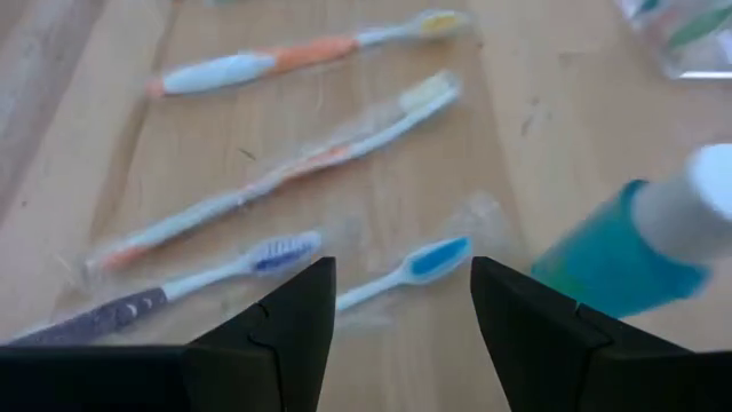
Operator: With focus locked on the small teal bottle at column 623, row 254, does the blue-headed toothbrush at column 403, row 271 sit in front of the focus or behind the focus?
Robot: behind the focus
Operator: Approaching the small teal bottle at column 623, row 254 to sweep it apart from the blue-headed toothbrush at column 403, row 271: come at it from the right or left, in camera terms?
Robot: left
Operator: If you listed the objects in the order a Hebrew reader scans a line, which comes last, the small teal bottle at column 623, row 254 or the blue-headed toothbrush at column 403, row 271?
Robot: the blue-headed toothbrush
